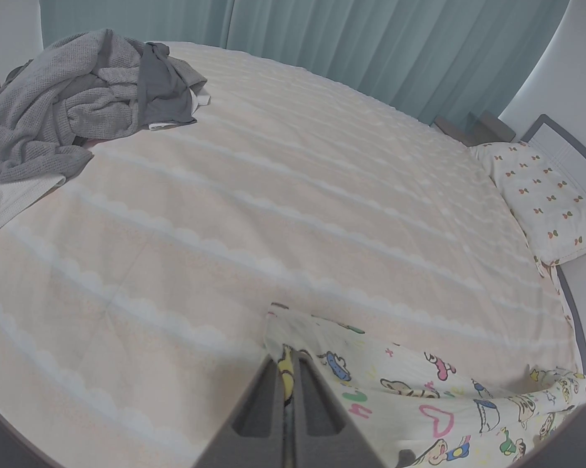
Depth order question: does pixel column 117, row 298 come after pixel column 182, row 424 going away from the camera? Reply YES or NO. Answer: YES.
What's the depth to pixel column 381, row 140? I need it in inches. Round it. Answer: 19
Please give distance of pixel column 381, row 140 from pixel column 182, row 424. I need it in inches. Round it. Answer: 23
